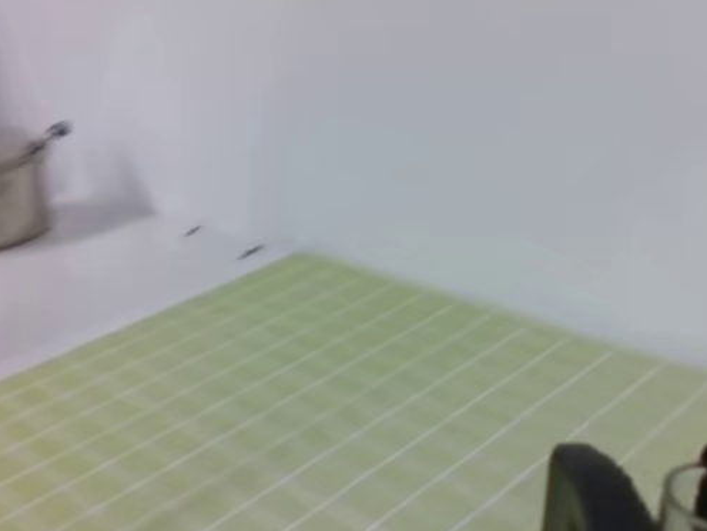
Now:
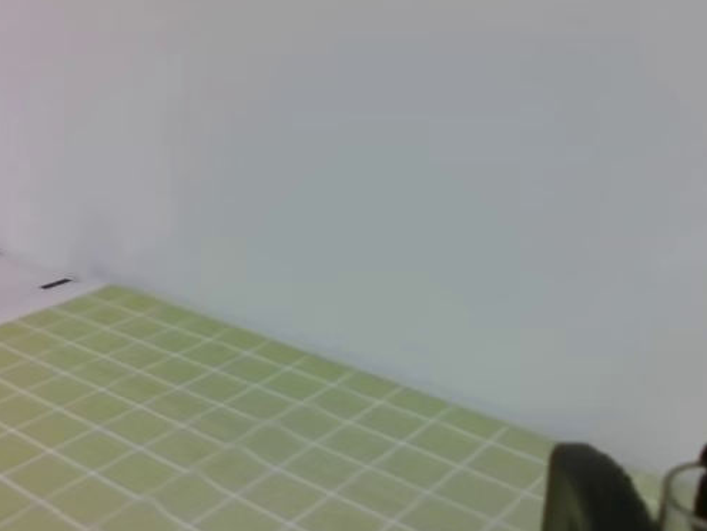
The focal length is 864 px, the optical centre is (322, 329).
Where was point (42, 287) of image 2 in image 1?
[238, 258]
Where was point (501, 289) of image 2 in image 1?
[610, 247]
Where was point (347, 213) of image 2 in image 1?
[489, 192]
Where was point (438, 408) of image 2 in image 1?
[561, 339]
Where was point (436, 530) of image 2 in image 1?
[562, 417]
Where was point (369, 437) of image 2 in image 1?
[509, 359]
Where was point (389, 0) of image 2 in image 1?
[525, 36]
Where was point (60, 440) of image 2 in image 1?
[286, 361]
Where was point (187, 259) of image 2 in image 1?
[358, 230]
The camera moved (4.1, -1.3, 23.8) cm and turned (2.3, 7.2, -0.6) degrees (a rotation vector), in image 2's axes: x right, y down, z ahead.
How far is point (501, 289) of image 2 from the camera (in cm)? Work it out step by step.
In image 1: (610, 247)
Lens distortion: small
With the camera's turn undone = (610, 247) rotated by (-2.3, -7.2, 0.6) degrees = (494, 286)
Parallax in x = 494 - 501 = -7 px, too small to triangulate
Depth: about 60.9 cm
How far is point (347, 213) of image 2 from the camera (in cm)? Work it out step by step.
In image 1: (489, 192)
Lens distortion: small
With the camera's turn undone = (489, 192) rotated by (-2.3, -7.2, 0.6) degrees = (379, 230)
Parallax in x = 379 - 347 = 32 px
Pixels from centre = 379 - 322 = 57 px
Depth = (focal length * move right - pixels from centre * move ahead) / parallax = (864 * 4.1 - 57 * 23.8) / 32 = (3542.4 - 1356.6) / 32 = 2185.8 / 32 = 68.3 cm
